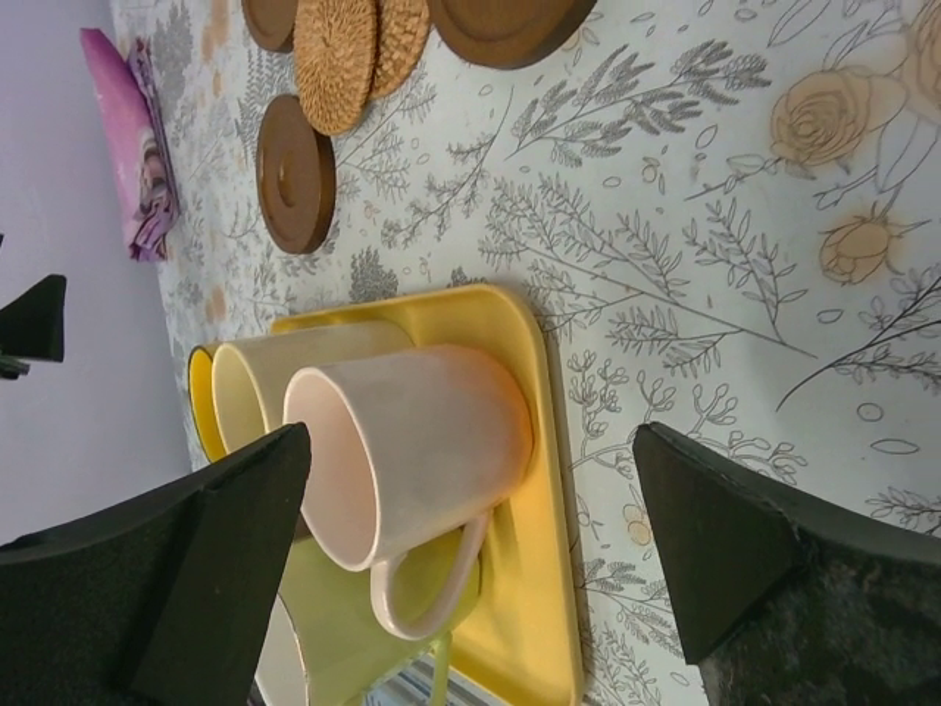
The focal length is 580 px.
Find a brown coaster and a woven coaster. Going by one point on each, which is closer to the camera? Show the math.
Brown coaster: at (296, 172), depth ≈ 40.2 cm
Woven coaster: at (334, 30), depth ≈ 32.8 cm
Compare the depths: 32.8 < 40.2
Answer: woven coaster
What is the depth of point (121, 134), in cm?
68.1
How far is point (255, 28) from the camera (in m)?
0.408
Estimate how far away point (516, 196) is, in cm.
26.0
